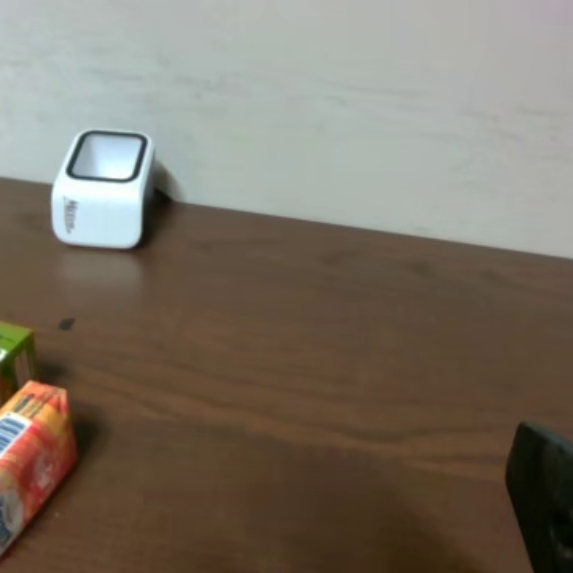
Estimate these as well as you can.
**Question:** L/R offset to the white scanner from the tips? No need to be exact. Reply in plain English.
**Answer:** About 13 cm left, I think.

**Question:** The orange carton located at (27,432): left or right of the hand? Reply in plain English.
**Answer:** Should be left.

**Question:** How far is the white scanner in front of your fingers, counting only the direction they point? No need to be exact. Reply in plain English.
**Answer:** Around 40 cm to go.

